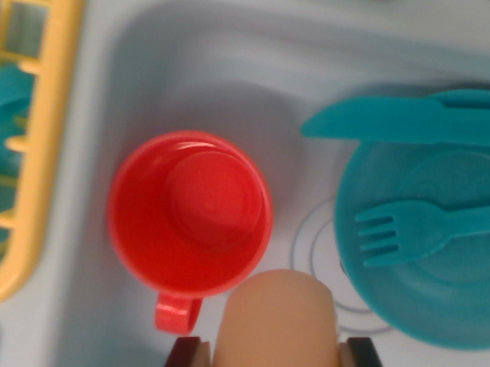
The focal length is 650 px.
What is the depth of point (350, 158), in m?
0.256
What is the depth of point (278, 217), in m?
0.272
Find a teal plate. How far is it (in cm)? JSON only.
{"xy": [488, 291], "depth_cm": 25.4}
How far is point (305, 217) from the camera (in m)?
0.271
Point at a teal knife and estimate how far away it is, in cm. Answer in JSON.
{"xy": [380, 118], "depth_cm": 24.9}
